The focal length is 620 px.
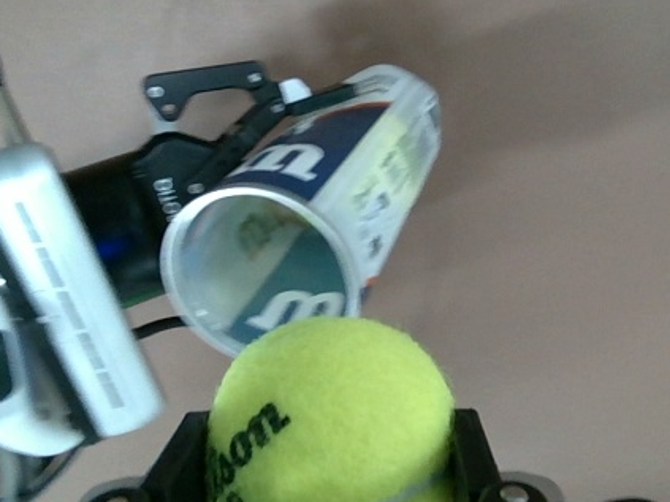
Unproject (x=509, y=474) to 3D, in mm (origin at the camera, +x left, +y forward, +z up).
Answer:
(-148, 521, -189)

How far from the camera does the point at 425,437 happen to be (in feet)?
0.451

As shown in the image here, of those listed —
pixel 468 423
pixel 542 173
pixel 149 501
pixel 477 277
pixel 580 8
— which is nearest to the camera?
pixel 149 501

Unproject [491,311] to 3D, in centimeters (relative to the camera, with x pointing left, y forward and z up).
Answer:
(-11.5, 44.5, -4.4)

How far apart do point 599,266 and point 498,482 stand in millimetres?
320

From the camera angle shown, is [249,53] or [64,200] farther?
[249,53]

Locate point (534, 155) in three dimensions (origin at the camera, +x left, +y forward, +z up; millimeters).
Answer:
(-126, 377, 60)

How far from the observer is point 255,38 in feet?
1.295

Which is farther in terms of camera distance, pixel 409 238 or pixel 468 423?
pixel 409 238

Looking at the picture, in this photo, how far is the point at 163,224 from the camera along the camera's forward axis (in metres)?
0.303

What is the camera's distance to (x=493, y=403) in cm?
48.7

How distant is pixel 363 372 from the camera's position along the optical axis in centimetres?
14.0

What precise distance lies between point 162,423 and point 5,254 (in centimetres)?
41.2

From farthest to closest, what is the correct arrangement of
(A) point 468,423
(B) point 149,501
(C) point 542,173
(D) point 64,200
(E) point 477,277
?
(E) point 477,277
(C) point 542,173
(D) point 64,200
(A) point 468,423
(B) point 149,501

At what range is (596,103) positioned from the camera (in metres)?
0.349

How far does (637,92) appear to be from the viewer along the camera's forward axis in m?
0.339

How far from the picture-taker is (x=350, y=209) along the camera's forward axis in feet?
0.709

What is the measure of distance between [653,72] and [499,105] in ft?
0.289

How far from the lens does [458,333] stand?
46.4cm

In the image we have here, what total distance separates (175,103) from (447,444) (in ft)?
0.704

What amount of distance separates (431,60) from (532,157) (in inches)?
3.47

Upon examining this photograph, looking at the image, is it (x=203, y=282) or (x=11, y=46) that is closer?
(x=203, y=282)

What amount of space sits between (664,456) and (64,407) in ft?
1.397
